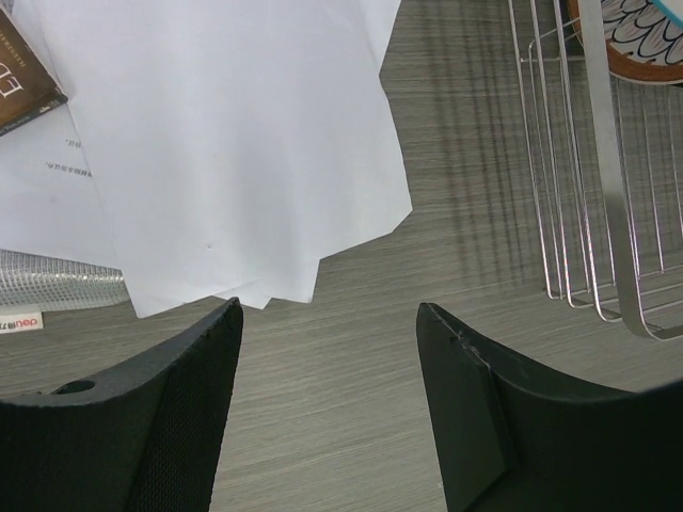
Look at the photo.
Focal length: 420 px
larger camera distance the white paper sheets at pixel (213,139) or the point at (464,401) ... The white paper sheets at pixel (213,139)
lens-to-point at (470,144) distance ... 339 mm
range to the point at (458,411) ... 101 mm
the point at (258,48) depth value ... 282 mm
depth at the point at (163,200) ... 262 mm
